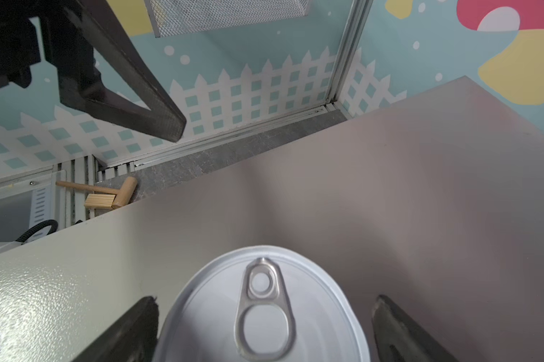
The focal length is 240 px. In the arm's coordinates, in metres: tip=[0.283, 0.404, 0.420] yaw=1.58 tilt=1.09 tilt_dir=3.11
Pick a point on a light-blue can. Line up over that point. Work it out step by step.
Light-blue can: at (261, 328)
Going straight down, the gripper lands at: (261, 313)
Error right in the picture ≈ 0.000 m
Error up in the picture ≈ -0.005 m
Picture right, in the arm's axes = (cos(yaw), sin(yaw)) = (cos(1.58), sin(1.58)) = (-0.009, 1.000)
Picture up, in the arm's axes = (-sin(yaw), cos(yaw)) = (-1.000, -0.009)
Move = error right × picture right + error up × picture up = 0.000 × (-0.009, 1.000) + (-0.005) × (-1.000, -0.009) = (0.005, 0.000) m
Goal = tip + move = (0.283, 0.404) + (0.005, 0.000) = (0.288, 0.404) m
Length of the move = √(0.005² + 0.000²) = 0.005 m
Lined up already (within 0.02 m)? 0.005 < 0.02, so yes
